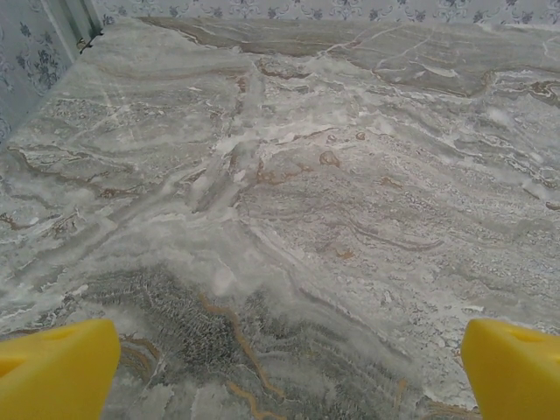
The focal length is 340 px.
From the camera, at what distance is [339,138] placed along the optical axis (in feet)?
0.809

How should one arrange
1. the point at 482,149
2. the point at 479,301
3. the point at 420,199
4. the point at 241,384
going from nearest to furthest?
the point at 241,384
the point at 479,301
the point at 420,199
the point at 482,149

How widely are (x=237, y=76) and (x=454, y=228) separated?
217 mm

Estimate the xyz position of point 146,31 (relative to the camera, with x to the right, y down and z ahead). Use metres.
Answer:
(-0.148, -0.192, 0.364)

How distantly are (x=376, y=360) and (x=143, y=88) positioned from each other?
275mm

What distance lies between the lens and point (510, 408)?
7.5cm

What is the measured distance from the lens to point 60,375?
7.2 cm

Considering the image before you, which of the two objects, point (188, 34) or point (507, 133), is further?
point (188, 34)

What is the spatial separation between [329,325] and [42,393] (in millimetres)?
119

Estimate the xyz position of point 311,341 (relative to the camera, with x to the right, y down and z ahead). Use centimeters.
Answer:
(1.2, 6.0, 15.7)

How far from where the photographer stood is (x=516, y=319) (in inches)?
6.37

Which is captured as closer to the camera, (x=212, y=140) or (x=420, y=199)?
(x=420, y=199)

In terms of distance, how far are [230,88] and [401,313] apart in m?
0.222

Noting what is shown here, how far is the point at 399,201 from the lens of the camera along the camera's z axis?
0.685 feet

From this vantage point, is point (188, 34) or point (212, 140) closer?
point (212, 140)

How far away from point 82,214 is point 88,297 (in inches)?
2.30

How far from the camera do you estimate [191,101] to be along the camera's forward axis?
0.917ft

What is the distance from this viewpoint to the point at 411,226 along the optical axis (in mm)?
197

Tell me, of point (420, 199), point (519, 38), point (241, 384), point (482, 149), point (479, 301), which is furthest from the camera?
point (519, 38)

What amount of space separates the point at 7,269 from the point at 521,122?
1.151 ft

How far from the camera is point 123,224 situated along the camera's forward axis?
0.661ft

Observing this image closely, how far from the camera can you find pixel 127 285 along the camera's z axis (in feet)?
0.579

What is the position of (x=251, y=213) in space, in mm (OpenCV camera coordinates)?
(-19, 2, 205)
